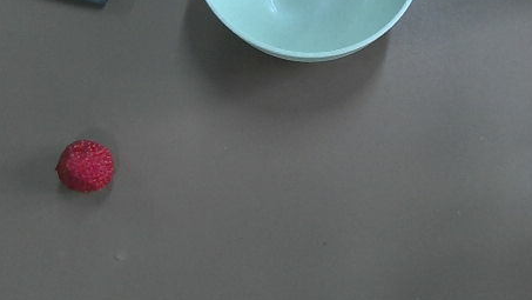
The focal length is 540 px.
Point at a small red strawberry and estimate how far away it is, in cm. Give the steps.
Position in the image: (85, 168)
Endpoints: (84, 140), (84, 191)
Span in pixels = 191 - 140 = 51 px
Actual span ≈ 3.0 cm
Distance from the camera = focal length * actual span / span in pixels = 540 * 3.0 / 51 = 31.8 cm
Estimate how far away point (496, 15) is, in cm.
37.3
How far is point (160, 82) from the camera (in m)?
0.353
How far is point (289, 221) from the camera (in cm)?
34.0
